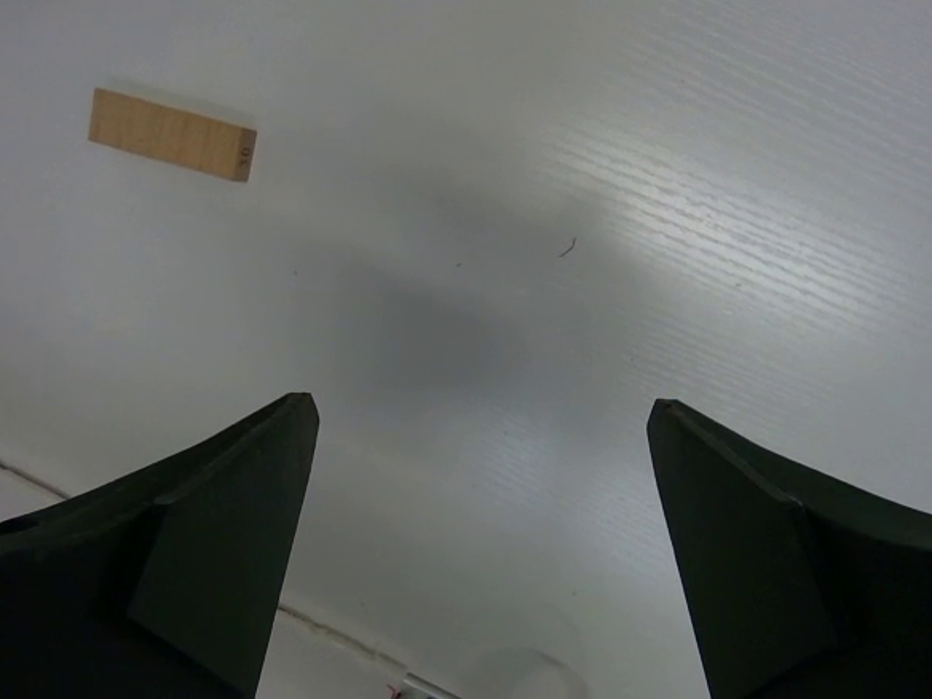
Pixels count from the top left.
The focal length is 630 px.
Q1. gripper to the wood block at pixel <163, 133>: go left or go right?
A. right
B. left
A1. B

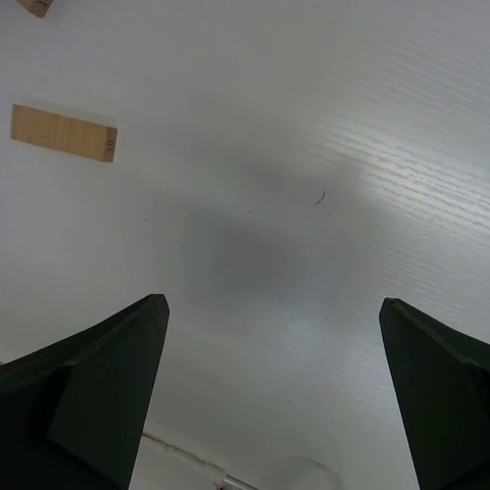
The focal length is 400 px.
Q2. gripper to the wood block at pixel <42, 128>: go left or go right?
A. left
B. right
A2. A

